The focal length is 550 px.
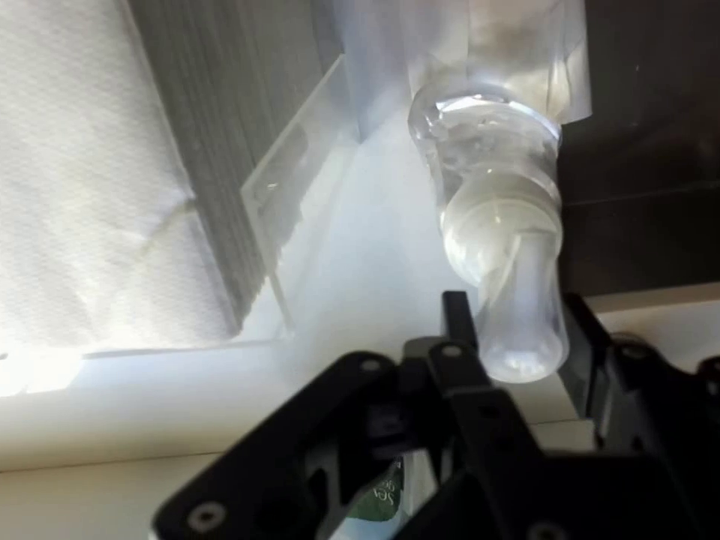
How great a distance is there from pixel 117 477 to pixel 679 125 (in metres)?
0.54

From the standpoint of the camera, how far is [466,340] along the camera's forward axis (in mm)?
135

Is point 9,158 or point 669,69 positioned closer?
point 9,158

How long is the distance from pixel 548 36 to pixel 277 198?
0.17m

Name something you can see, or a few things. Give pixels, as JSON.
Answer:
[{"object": "green label", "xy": [380, 495]}]

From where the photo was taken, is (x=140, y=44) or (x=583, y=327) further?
(x=583, y=327)

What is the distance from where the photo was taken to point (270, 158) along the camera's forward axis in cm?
17.1

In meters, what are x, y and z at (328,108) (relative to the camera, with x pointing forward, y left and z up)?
(0.249, 0.014, 0.072)

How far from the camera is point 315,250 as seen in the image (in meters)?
0.35

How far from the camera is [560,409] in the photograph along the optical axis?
39.2 centimetres

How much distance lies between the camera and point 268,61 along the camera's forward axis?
0.19m

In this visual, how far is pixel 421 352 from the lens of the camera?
5.43 inches

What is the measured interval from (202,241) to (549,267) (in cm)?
9.8

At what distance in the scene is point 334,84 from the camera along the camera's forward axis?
261mm

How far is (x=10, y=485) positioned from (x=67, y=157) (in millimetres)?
450

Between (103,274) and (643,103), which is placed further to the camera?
(643,103)

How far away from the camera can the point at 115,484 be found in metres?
0.45

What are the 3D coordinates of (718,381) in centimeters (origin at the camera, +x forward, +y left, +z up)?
(11.1, -7.6, -2.4)
